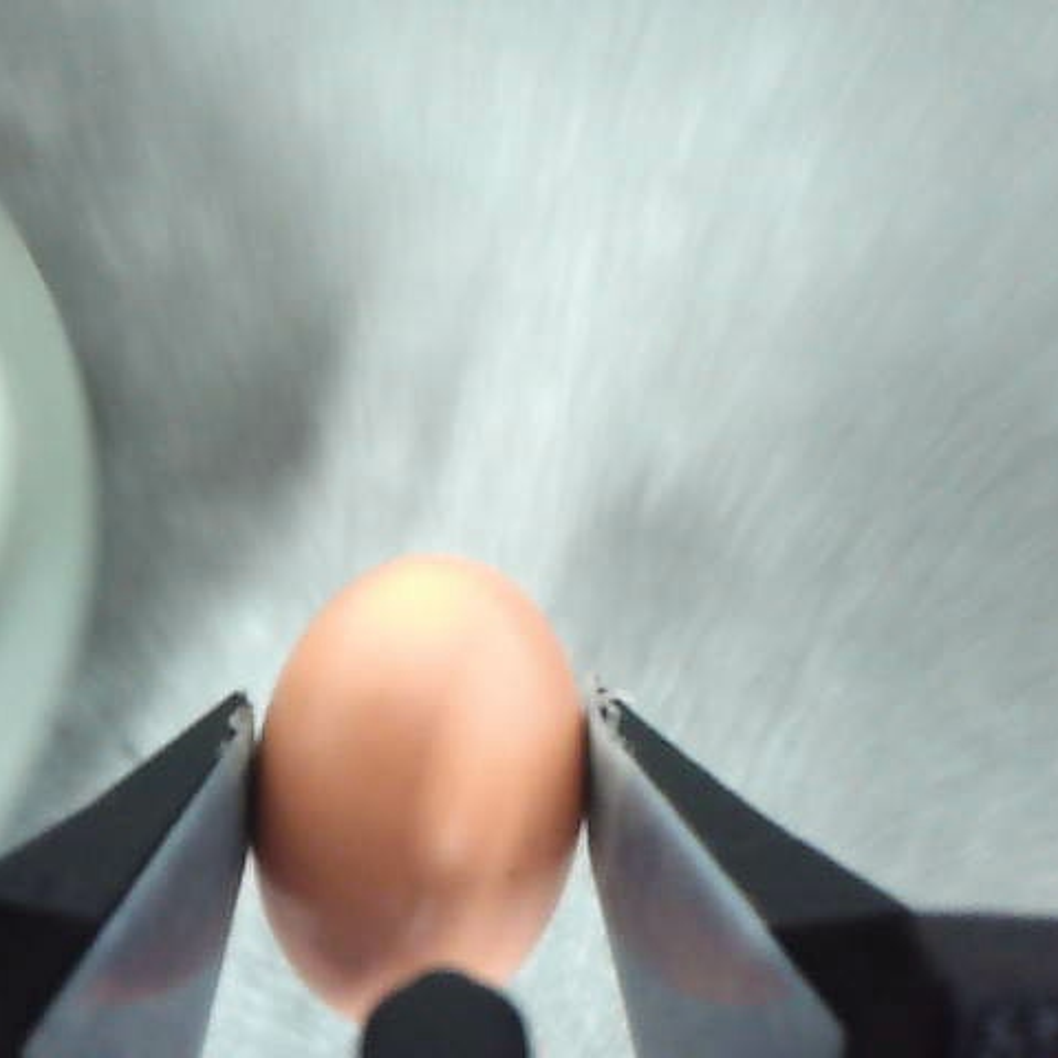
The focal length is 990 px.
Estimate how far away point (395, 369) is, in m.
0.250
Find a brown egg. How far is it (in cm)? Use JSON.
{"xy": [422, 754], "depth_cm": 10.8}
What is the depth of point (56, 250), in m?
0.266
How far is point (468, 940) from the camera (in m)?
0.108
